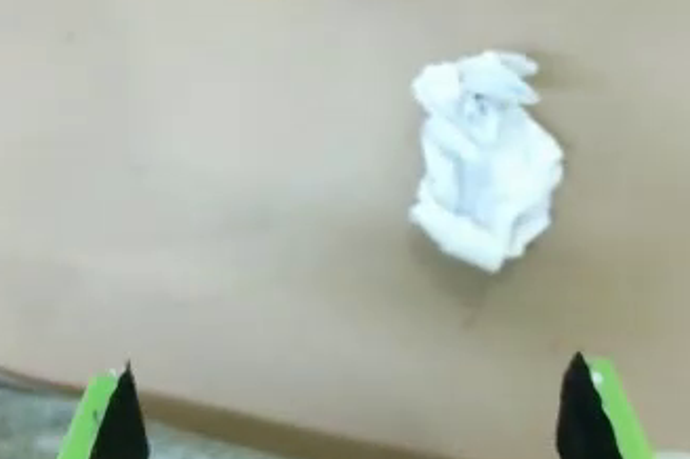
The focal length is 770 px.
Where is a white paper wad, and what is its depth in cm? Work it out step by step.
Location: (484, 161)
Opposite edges: (483, 270), (490, 51)
Apparent size = sqrt((490 - 483)^2 + (270 - 51)^2) = 219 px
True size: about 7.6 cm
Distance from the camera = focal length * true size / apparent size = 770 * 7.6 / 219 = 26.7 cm
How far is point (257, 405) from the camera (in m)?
0.302
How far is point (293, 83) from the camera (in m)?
0.286
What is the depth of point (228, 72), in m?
0.292
